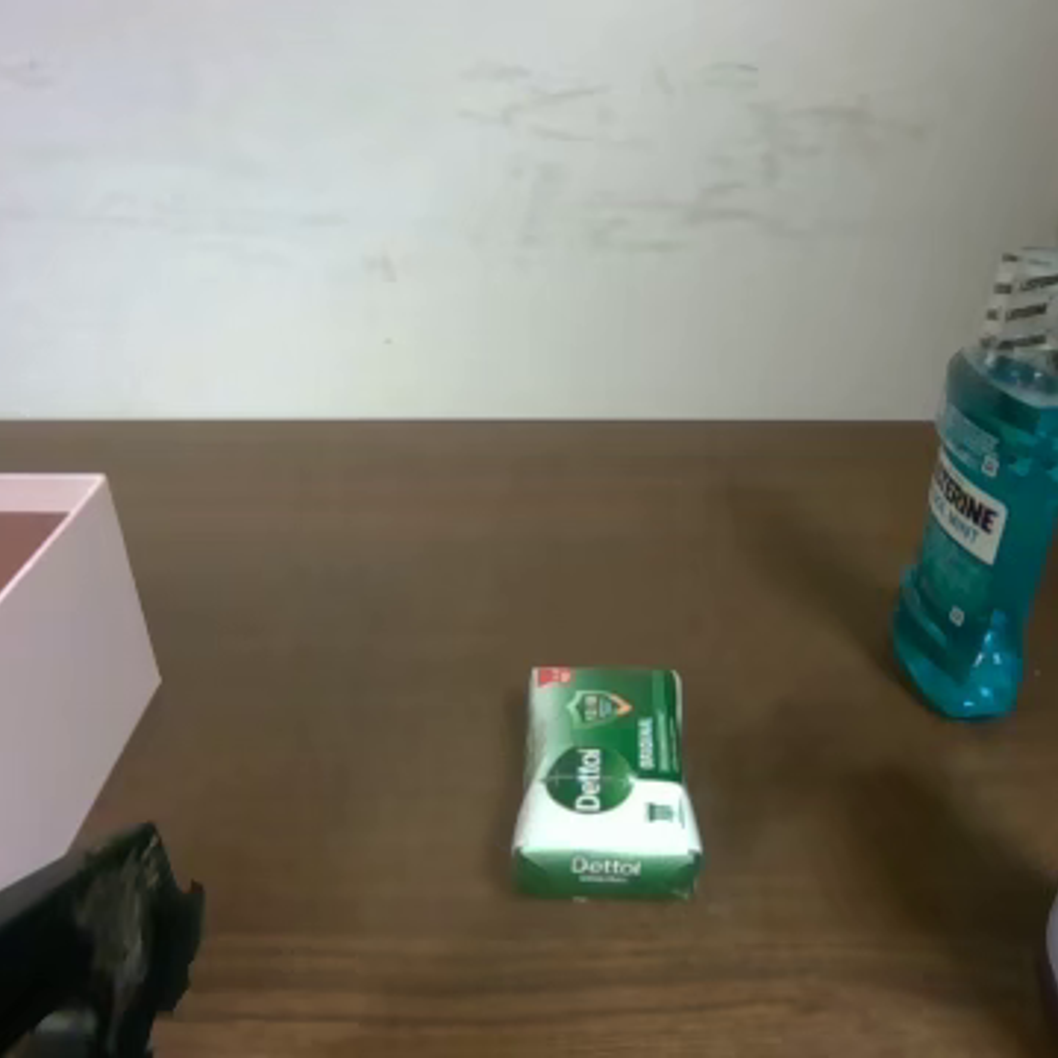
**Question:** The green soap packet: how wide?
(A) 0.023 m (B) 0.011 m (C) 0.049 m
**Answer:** C

